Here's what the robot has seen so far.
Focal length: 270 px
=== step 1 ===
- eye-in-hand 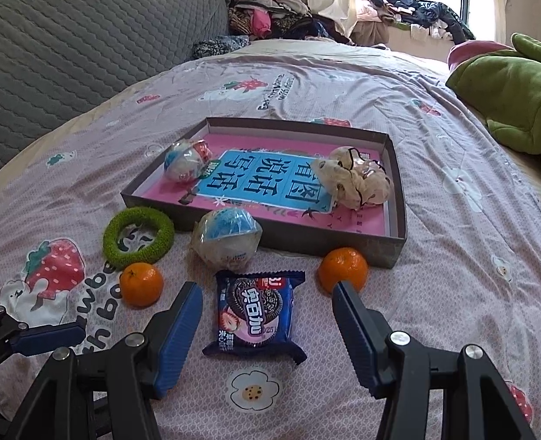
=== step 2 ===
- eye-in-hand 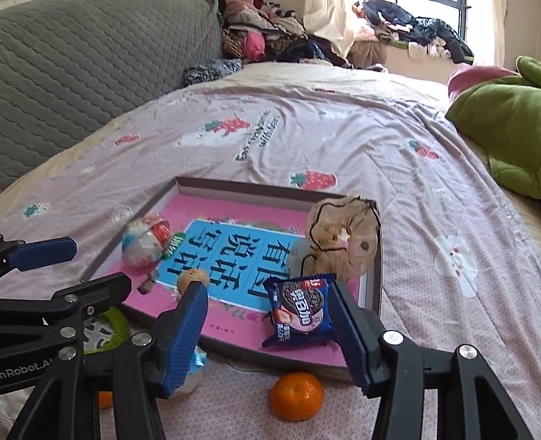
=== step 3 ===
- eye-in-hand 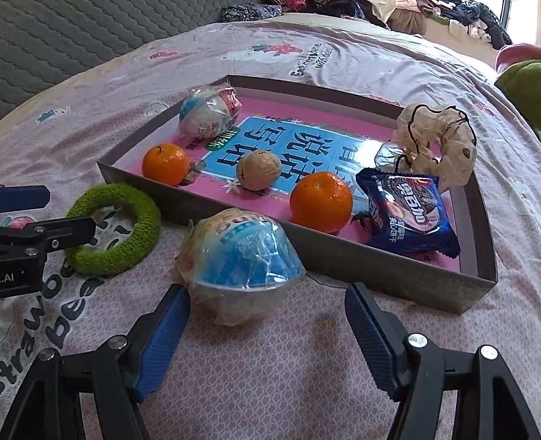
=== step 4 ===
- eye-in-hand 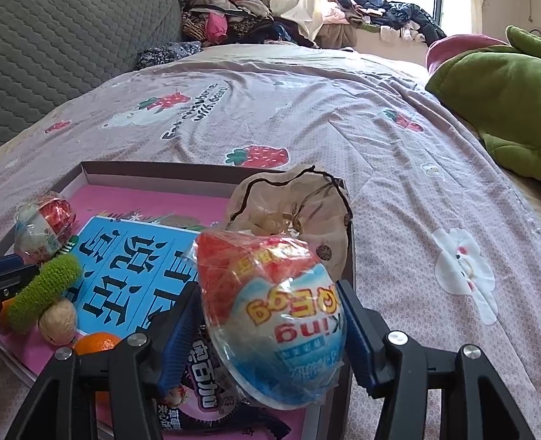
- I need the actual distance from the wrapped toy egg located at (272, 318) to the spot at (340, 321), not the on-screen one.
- approx. 1.0 in
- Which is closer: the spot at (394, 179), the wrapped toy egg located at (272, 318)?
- the wrapped toy egg located at (272, 318)
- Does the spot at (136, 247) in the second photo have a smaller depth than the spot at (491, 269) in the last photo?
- no
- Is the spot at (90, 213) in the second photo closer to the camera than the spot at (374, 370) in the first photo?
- no
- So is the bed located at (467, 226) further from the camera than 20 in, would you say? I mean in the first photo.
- no
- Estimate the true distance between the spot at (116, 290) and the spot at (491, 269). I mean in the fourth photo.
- approx. 12.1 in
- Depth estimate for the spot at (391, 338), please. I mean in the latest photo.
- approx. 2.8 in
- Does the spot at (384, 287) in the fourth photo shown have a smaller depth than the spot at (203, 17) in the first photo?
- yes
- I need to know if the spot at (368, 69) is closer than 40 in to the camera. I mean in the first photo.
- yes
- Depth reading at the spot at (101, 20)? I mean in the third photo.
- approx. 20.6 in
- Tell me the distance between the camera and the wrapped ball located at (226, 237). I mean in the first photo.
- approx. 7.3 in
